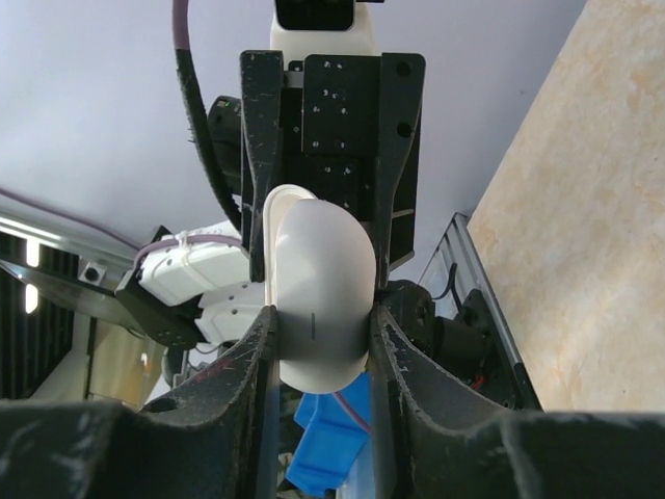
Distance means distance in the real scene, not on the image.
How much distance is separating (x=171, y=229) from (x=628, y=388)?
734 mm

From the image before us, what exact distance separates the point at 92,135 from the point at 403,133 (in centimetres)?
70.3

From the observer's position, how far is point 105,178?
30.95 inches

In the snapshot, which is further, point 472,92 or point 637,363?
point 472,92

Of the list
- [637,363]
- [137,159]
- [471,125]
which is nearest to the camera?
[637,363]

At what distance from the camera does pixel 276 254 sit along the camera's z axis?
0.13 meters

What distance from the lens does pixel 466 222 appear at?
734mm

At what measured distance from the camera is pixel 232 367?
0.09 metres

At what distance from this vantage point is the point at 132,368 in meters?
4.48

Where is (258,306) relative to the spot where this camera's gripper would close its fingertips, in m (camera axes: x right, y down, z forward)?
(-0.083, 0.043, 0.362)

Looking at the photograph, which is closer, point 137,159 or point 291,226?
point 291,226

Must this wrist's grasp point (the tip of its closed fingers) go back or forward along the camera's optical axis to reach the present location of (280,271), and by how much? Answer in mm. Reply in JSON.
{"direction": "back", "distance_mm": 20}

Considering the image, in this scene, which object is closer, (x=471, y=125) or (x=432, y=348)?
(x=432, y=348)

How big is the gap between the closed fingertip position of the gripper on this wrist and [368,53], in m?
0.15

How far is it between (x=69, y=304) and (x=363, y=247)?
847mm

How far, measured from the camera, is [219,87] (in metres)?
0.69

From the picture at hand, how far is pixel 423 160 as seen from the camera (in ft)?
2.37

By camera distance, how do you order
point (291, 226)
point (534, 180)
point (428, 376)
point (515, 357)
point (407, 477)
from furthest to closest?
point (534, 180) > point (515, 357) > point (291, 226) > point (428, 376) > point (407, 477)

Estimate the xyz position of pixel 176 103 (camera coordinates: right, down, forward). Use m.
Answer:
(-0.245, -0.229, 0.708)

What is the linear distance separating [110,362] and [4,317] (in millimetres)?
1262

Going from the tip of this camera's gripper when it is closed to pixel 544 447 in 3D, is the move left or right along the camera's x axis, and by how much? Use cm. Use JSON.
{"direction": "right", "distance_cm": 1.6}

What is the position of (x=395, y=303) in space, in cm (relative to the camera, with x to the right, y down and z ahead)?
(6.7, 5.7, 47.5)

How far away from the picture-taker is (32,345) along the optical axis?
12.857 feet

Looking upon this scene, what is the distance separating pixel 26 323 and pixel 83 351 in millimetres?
842

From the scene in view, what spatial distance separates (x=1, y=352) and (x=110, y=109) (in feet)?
12.13

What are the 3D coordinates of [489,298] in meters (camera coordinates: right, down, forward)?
(0.194, 0.061, 0.548)

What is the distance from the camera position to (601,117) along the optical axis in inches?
17.40
